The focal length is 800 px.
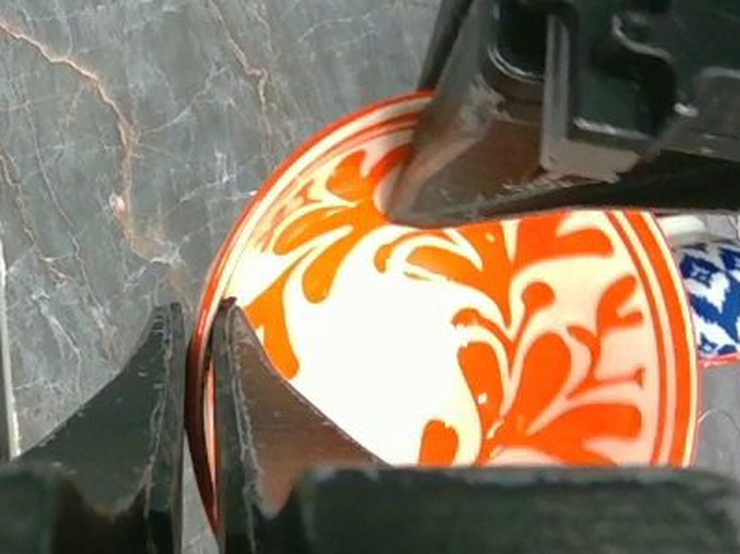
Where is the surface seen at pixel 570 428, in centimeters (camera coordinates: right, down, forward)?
(4.5, 3.5, 20.0)

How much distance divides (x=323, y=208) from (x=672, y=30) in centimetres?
9.4

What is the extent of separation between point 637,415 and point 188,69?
186 millimetres

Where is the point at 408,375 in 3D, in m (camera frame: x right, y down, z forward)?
(0.008, 0.024, 0.201)

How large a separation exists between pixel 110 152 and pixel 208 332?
157mm

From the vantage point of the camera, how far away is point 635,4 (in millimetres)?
100

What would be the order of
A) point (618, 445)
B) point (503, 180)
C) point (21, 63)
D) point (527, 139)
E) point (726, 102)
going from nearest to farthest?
1. point (726, 102)
2. point (527, 139)
3. point (503, 180)
4. point (618, 445)
5. point (21, 63)

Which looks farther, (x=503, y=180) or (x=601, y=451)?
(x=601, y=451)

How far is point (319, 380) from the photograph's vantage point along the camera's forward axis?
0.191m

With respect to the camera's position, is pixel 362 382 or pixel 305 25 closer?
pixel 362 382

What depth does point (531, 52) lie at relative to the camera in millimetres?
108

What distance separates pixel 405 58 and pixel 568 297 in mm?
200

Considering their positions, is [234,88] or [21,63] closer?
[21,63]

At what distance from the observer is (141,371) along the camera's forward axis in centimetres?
10.4

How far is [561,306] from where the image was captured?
20.1 centimetres

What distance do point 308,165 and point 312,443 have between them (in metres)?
0.083

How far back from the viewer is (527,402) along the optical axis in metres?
0.206

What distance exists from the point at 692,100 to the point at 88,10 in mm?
217

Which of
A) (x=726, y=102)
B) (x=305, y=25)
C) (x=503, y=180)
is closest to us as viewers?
(x=726, y=102)

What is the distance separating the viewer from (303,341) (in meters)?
0.187

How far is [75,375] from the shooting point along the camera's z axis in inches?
9.89

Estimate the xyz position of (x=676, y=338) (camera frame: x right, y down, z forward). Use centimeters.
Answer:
(6.5, 1.3, 19.1)

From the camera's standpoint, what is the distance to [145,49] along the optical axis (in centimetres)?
27.0
